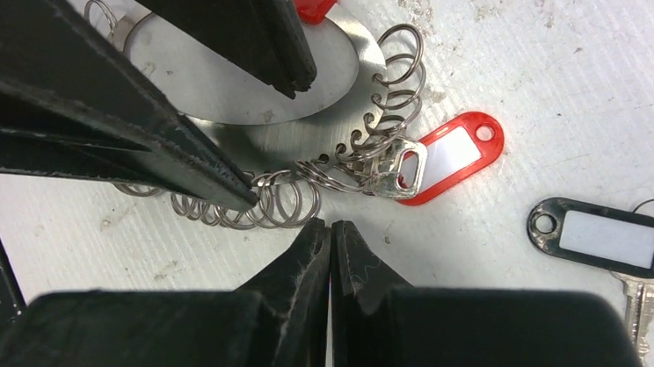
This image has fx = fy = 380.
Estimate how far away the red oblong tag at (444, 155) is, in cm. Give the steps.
True span ≈ 2.2 cm
Endpoints: (431, 133), (460, 181)
Span in pixels = √((460 - 431)² + (181 - 133)²) = 56 px
Distance = focal length × true span / span in pixels = 380 × 2.2 / 56 = 14.9 cm
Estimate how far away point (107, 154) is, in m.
0.09
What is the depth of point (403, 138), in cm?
15.2
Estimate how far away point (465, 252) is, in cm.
14.7
